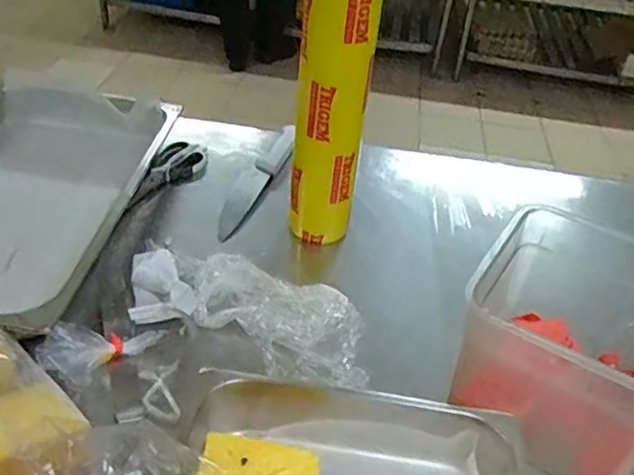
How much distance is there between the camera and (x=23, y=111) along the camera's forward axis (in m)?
1.110

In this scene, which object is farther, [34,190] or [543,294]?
[34,190]

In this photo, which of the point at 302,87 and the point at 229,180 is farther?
the point at 229,180

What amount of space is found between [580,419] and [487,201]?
19.54 inches

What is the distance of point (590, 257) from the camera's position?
76.2cm

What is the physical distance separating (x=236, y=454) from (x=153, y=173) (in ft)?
1.891

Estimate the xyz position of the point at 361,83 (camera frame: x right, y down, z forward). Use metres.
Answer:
(0.056, -0.196, 0.804)

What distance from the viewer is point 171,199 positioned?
100.9 centimetres

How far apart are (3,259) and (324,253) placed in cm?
43.9

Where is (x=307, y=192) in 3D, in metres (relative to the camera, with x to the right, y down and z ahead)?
(-0.013, -0.063, 0.892)

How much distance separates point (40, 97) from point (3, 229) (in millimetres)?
360

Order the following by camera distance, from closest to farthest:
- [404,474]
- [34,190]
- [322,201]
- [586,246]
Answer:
[404,474] → [586,246] → [322,201] → [34,190]

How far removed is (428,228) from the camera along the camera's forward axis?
39.58 inches

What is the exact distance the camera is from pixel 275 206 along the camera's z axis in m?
1.004

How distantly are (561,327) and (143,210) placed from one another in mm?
623

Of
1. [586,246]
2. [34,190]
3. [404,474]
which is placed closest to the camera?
[404,474]

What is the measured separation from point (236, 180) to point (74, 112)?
33.3 centimetres

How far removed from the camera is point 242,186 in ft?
3.411

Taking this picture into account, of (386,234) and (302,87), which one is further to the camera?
(386,234)

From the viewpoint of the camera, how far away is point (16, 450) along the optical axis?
0.487 m

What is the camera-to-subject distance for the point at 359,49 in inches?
30.44

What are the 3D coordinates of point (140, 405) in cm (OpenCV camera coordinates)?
(-18.7, 17.7, 67.0)

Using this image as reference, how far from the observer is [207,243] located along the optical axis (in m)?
0.921
